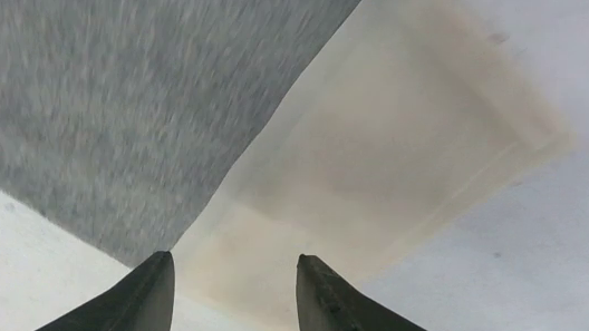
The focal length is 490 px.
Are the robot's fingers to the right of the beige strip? no
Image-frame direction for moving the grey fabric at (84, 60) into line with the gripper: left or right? right
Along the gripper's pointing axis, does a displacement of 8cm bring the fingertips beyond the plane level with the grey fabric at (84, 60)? yes
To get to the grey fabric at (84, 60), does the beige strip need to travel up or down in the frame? up
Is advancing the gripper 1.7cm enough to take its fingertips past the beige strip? no
